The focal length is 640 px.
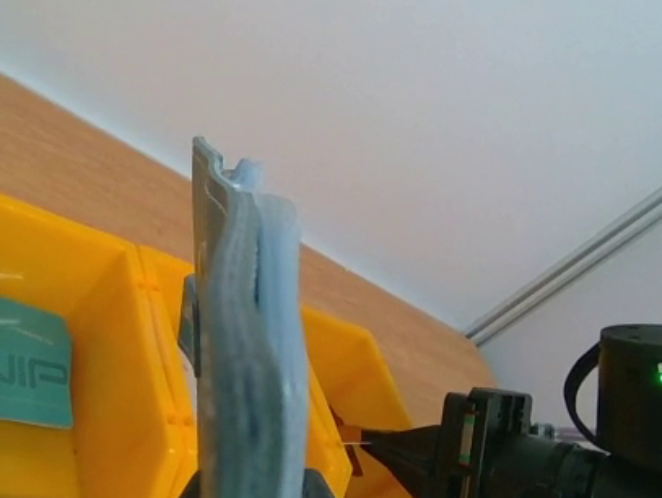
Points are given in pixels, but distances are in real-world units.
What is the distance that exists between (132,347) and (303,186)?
45.4cm

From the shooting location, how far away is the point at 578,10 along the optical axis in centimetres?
71.3

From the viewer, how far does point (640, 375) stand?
31.4 cm

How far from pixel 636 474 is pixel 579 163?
61.2 centimetres

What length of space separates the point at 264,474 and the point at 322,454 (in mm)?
327

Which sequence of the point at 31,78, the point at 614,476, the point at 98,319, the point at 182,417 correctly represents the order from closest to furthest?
the point at 182,417 < the point at 614,476 < the point at 98,319 < the point at 31,78

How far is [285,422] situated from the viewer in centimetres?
7.0

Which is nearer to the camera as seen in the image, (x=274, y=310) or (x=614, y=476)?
(x=274, y=310)

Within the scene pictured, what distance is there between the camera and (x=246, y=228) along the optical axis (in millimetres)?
89

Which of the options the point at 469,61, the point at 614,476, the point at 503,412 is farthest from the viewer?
the point at 469,61

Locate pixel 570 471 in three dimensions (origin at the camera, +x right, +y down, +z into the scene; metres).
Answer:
(0.124, 0.117, 0.345)

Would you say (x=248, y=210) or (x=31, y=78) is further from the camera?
(x=31, y=78)

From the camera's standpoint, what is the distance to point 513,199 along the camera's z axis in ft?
2.89

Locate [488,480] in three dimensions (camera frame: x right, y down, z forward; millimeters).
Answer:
(89, 132, 368)

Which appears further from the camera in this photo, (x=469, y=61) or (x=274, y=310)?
(x=469, y=61)

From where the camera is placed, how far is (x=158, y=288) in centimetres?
35.9

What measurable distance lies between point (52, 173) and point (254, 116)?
24.5 cm

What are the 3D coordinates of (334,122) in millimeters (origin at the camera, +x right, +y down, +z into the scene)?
(2, -138, 714)

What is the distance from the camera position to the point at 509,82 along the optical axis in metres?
0.75

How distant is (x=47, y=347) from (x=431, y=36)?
1.659ft

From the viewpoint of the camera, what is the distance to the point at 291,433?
0.07 m

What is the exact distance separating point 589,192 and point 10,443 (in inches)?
32.10

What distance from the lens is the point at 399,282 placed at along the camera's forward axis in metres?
0.93
